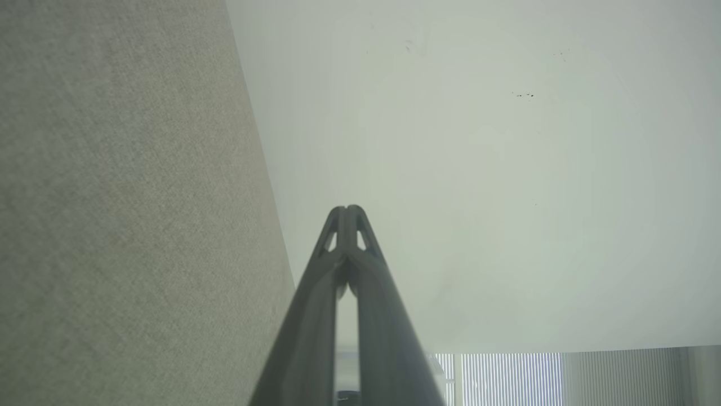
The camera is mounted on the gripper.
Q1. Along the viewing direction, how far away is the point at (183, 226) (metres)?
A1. Around 0.201 m.

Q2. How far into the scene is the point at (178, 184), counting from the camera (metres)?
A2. Around 0.196 m.

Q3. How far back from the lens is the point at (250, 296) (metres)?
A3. Around 0.310 m.

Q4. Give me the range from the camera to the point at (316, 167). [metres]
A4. Around 0.671 m.

